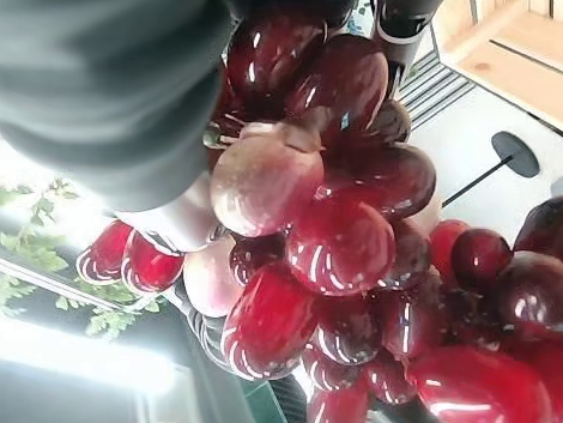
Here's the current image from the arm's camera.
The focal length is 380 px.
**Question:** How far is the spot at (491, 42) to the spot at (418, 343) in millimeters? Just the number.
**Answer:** 587

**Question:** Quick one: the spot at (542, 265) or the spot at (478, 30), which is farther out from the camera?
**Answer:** spot at (478, 30)

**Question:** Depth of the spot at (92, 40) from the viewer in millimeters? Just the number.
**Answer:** 49

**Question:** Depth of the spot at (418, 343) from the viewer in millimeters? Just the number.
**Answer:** 106

